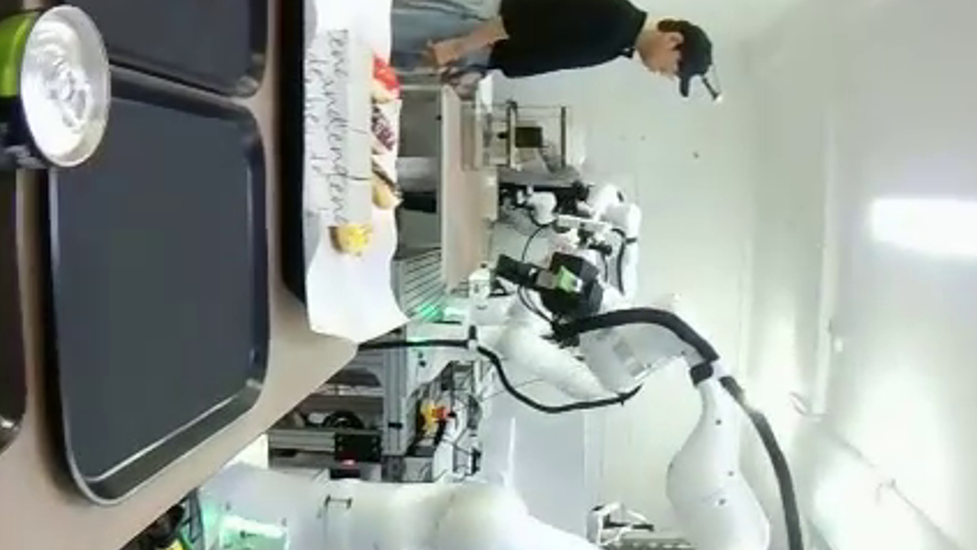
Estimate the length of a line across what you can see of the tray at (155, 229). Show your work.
Real size ≈ 26.9 cm
Opposite edges: (151, 78), (162, 469)
Size in the image = √((162 - 151)² + (469 - 78)²) = 391 px
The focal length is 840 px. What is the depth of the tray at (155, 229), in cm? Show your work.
Distance from the camera = focal length · real size / size in the image = 840 · 26.9 / 391 = 57.8 cm
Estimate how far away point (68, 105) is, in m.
0.243
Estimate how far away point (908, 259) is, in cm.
309.8
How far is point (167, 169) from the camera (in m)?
0.566
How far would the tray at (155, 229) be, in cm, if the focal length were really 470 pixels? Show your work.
Distance from the camera = focal length · real size / size in the image = 470 · 26.9 / 391 = 32.3 cm
